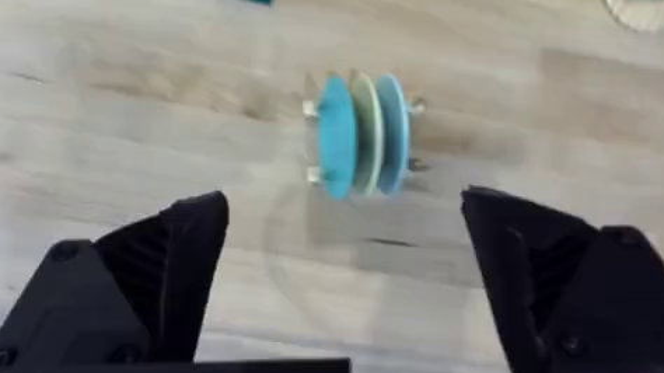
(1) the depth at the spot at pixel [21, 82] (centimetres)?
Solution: The spot at pixel [21, 82] appears at a camera distance of 51.8 centimetres.
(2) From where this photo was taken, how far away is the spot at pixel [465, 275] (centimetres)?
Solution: The camera is separated from the spot at pixel [465, 275] by 55.3 centimetres.
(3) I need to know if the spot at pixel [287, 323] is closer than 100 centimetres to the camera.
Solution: Yes.
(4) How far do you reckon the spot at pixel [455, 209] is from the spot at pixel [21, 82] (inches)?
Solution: A string stretched from the spot at pixel [455, 209] to the spot at pixel [21, 82] would measure 18.3 inches.
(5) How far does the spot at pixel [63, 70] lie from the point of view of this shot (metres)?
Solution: From where the picture was taken, the spot at pixel [63, 70] is about 0.521 metres away.
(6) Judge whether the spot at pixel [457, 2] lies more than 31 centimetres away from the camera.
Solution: Yes.
